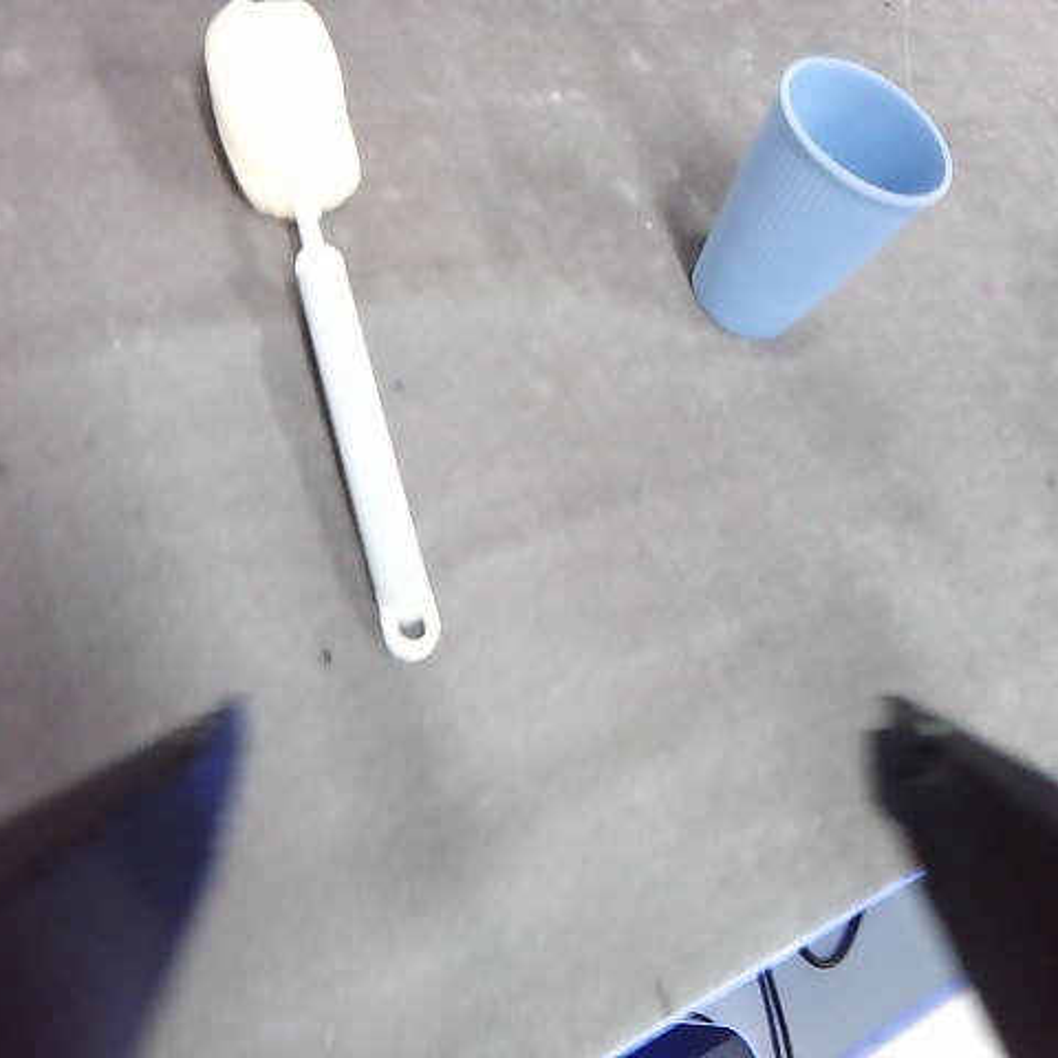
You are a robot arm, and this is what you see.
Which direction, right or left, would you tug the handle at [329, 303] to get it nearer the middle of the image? right
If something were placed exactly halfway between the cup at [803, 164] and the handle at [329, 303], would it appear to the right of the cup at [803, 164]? no
